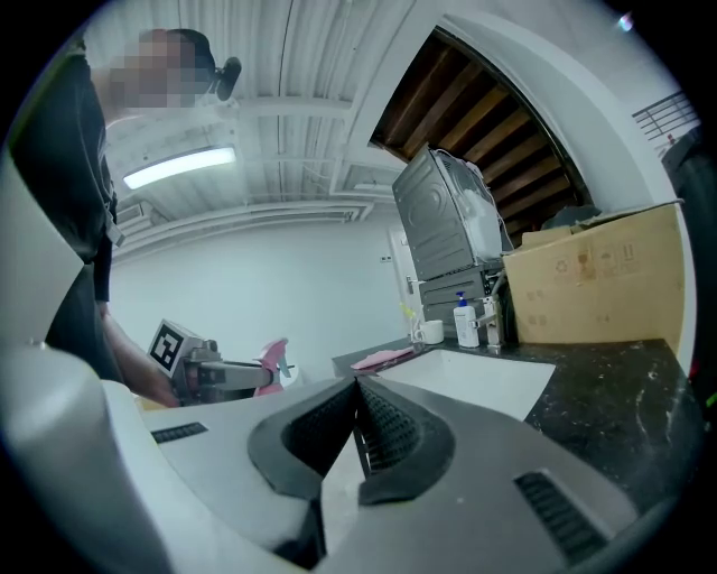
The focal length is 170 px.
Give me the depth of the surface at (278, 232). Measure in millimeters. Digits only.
2349
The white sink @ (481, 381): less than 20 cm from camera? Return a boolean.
False
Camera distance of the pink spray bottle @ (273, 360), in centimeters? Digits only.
23.7
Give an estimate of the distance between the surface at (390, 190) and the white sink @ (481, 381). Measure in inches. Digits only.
94.7
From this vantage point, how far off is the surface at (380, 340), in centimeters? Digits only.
260.0
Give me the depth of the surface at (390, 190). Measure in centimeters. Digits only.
212.7
